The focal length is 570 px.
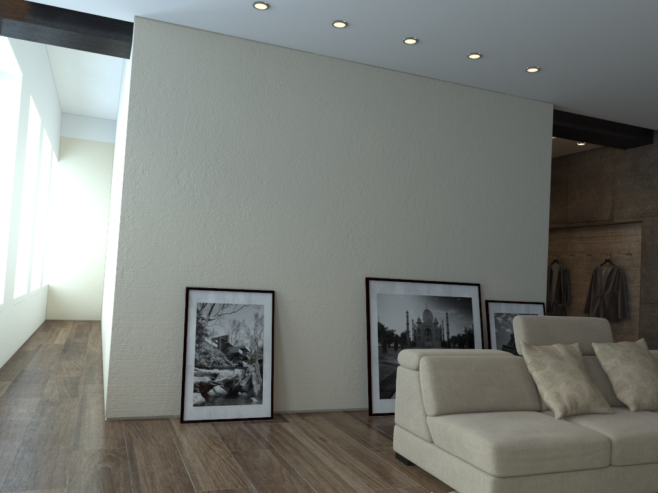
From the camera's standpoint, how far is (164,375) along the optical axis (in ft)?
14.0

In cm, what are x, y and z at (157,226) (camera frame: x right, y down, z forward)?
(-129, -15, 429)

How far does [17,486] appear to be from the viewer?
2.83 meters

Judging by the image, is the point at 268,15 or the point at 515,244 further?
the point at 515,244

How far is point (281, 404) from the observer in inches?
182

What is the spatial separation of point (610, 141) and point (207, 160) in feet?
15.9

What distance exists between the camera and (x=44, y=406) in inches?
174

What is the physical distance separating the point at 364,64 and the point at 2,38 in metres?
3.10

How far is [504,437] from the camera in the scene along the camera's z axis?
9.27 ft

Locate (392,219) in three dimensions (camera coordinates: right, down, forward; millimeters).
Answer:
(566, -242, 5041)

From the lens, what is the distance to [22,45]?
5659 mm

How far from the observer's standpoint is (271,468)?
3.29 metres

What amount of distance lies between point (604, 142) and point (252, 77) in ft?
14.6

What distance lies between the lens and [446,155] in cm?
527

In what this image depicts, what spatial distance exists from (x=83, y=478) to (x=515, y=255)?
4.17 metres

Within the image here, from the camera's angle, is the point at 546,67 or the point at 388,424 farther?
the point at 546,67

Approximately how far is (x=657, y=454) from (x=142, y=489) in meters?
2.74

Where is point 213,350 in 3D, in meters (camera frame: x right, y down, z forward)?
(-0.88, 0.79, 4.33)

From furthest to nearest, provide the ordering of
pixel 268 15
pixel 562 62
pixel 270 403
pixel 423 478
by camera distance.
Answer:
pixel 562 62
pixel 270 403
pixel 268 15
pixel 423 478

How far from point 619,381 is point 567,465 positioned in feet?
3.43

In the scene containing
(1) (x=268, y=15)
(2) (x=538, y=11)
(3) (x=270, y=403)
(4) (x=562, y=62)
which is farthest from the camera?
(4) (x=562, y=62)

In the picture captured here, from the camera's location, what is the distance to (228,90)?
14.8 feet

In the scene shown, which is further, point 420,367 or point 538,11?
point 538,11
